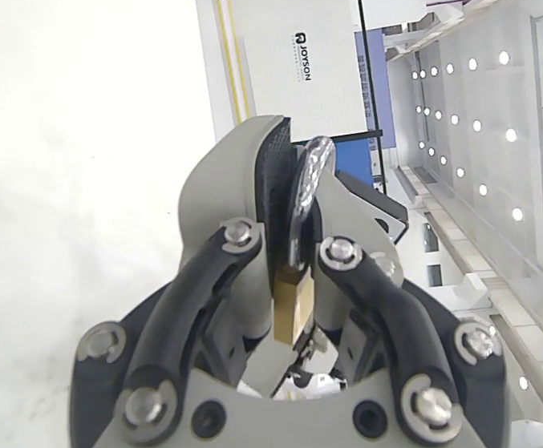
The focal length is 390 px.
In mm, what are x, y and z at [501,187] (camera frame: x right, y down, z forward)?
(4303, -647, 6833)

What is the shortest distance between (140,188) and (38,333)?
20.5 cm

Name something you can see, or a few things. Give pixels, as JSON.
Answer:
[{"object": "lock", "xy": [292, 310]}]

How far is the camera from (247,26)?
3138 mm

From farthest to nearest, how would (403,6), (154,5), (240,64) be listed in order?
(403,6) → (240,64) → (154,5)

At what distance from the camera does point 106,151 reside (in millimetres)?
421

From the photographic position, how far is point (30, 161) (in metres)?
0.323

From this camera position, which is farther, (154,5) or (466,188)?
(466,188)

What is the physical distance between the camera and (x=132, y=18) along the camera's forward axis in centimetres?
46.6

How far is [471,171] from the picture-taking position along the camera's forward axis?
7602 millimetres

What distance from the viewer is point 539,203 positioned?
5.924 metres

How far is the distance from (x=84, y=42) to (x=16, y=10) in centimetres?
8.7

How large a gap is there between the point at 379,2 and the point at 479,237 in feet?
16.218

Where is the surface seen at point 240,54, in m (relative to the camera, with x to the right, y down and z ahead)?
(-0.288, -1.498, 3.251)

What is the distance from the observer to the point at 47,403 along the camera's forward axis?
1.124 ft

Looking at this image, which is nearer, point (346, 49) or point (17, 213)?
point (17, 213)

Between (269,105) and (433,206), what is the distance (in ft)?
18.034

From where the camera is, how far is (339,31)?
2.961m
